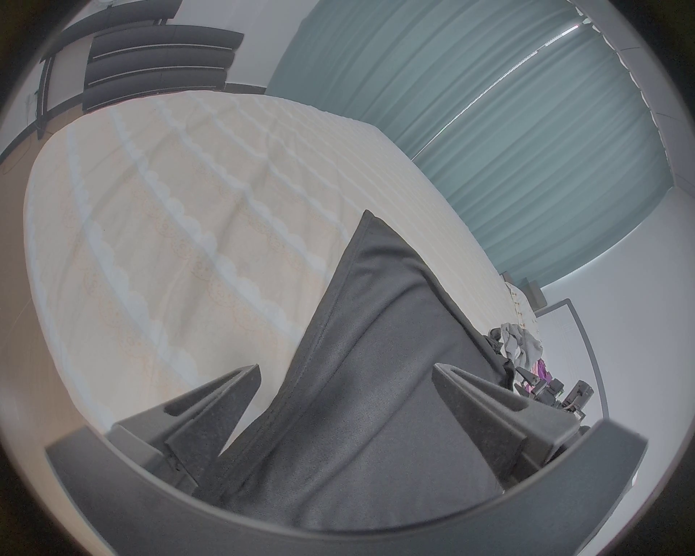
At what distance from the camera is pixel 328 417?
133mm

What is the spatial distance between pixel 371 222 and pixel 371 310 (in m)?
0.159

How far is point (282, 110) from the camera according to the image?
0.367 metres

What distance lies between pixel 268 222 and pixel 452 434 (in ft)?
1.243

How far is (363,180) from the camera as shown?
401 mm

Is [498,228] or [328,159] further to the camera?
[498,228]

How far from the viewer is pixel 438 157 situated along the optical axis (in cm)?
120.1

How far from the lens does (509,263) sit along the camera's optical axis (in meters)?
1.423

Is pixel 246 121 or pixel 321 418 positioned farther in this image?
pixel 246 121

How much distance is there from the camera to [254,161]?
223mm

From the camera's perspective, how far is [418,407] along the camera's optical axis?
0.194m

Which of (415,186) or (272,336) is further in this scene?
(415,186)

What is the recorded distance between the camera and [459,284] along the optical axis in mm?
466

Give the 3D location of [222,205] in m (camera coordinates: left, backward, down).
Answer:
(0.129, -0.166, -0.075)

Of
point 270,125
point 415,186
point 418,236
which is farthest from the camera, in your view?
point 415,186

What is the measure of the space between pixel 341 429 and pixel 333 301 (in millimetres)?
119

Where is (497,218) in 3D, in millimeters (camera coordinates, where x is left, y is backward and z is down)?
(-1240, -1255, -496)

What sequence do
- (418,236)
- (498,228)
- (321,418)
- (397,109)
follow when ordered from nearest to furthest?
(321,418)
(418,236)
(397,109)
(498,228)

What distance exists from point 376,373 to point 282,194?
0.242m

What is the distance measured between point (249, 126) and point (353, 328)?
1.239 ft

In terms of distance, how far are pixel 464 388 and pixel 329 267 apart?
0.178 m

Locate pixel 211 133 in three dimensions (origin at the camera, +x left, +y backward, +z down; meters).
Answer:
(0.199, -0.197, -0.215)

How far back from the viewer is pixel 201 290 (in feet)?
0.412
